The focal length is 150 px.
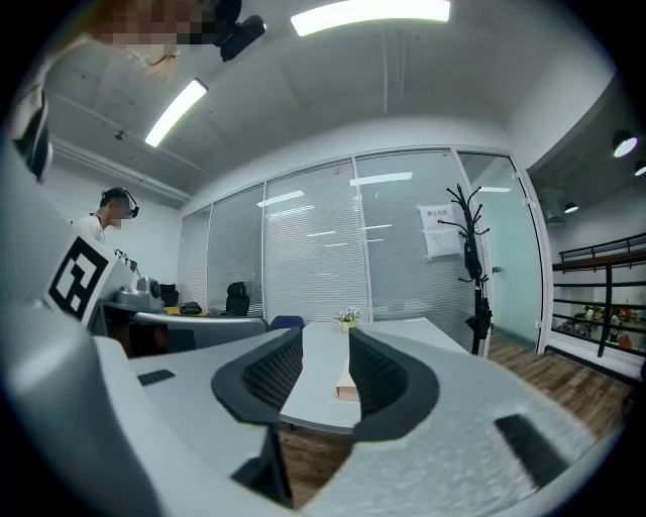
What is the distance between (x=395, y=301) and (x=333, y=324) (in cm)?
54.9

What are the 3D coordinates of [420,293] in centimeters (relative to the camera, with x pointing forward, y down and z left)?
(110.3, 32.5, -78.0)

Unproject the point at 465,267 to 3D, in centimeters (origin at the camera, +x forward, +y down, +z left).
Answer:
(85.1, 9.6, -100.4)

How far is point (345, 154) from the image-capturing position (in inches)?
56.99

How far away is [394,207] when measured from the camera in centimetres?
125.6

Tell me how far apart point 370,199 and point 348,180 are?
1.029 ft

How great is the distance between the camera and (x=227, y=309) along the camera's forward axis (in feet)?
4.933

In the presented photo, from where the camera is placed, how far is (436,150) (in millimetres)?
1175

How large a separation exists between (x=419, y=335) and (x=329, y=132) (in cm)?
219.4

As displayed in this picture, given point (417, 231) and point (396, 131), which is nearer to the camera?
point (417, 231)

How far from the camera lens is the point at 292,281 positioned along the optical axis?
4.760ft

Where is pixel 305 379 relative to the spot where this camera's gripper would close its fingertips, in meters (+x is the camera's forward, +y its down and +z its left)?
(0.395, 0.447, 0.071)

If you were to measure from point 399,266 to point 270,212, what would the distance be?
1450 millimetres

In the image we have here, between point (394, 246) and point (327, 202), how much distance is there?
2.479 feet

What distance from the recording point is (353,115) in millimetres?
1512

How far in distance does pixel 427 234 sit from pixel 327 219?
35.58 inches

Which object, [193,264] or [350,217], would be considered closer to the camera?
[350,217]

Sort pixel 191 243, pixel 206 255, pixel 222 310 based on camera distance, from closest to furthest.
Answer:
pixel 222 310, pixel 206 255, pixel 191 243

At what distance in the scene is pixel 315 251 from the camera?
142.0 centimetres

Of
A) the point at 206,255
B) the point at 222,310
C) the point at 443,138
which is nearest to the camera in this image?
the point at 443,138

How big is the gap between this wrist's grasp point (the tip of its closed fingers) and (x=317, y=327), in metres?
1.195

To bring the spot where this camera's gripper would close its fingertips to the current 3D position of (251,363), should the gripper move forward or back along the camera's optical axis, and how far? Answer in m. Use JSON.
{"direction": "back", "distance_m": 0.048}

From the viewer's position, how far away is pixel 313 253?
4.669ft

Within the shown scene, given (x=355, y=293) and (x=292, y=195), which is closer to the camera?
(x=355, y=293)

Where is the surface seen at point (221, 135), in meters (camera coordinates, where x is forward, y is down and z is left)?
(2.002, -2.121, 1.858)

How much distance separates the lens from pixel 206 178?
2292mm

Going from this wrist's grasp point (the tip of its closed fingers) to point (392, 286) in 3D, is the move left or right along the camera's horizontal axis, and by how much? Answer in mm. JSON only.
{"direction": "right", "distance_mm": 564}
